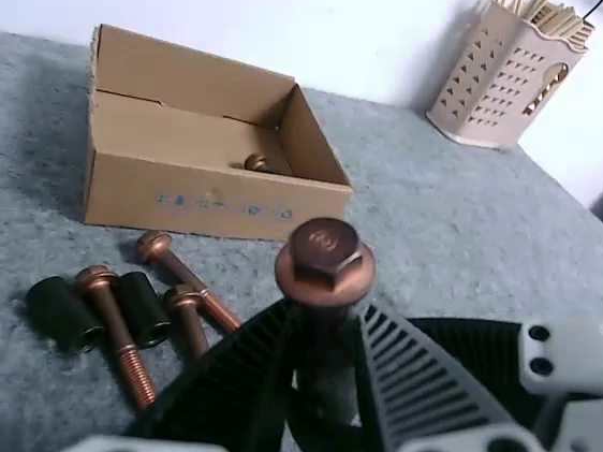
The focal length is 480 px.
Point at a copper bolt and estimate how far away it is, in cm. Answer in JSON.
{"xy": [325, 266], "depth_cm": 10.2}
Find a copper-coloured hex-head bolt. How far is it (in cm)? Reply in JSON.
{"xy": [93, 280], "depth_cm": 21.8}
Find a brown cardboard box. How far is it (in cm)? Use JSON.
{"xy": [179, 114], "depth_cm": 37.0}
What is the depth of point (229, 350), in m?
0.106
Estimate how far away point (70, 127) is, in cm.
30.6
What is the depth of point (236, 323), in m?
0.242
